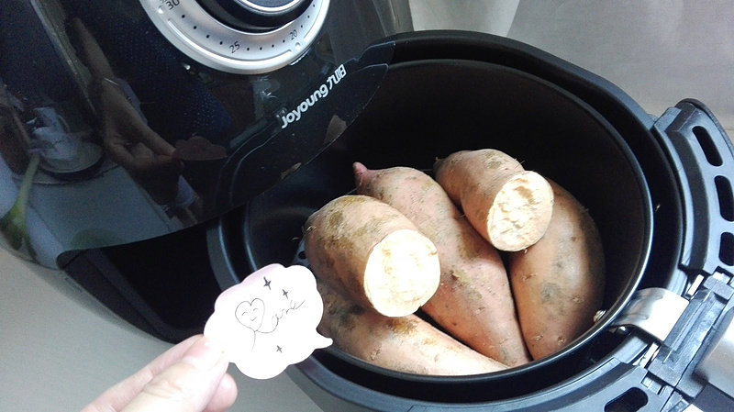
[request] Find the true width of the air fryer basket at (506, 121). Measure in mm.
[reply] Just about 218 millimeters.
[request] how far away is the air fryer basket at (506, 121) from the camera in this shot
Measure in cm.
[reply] The air fryer basket at (506, 121) sits about 48.0 centimeters away.
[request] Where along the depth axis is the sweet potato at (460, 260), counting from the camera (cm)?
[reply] 44.6 centimeters, roughly.
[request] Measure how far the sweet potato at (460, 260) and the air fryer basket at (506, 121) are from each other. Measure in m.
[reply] They're about 0.082 meters apart.
